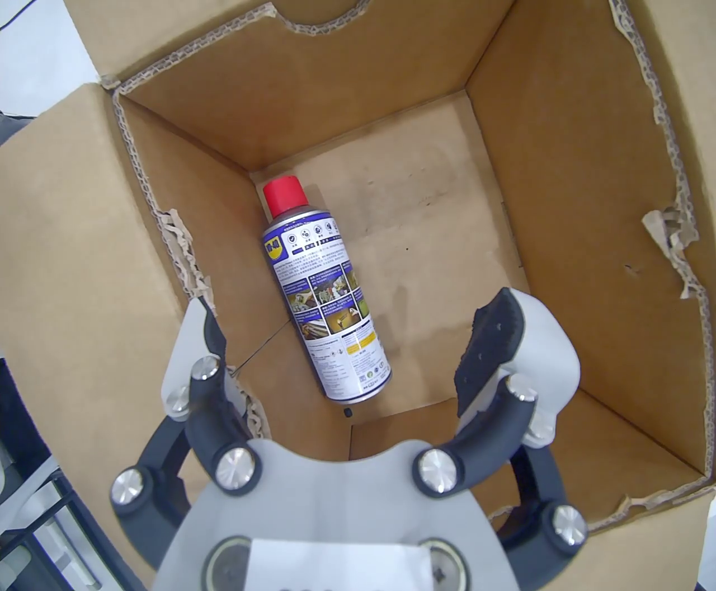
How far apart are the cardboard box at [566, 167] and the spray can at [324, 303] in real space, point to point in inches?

Approx. 7.3in.

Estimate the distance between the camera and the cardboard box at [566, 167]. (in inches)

Approx. 6.2in.

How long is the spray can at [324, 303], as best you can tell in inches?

Approx. 7.6in.

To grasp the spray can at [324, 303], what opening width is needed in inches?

Approx. 2.4in.

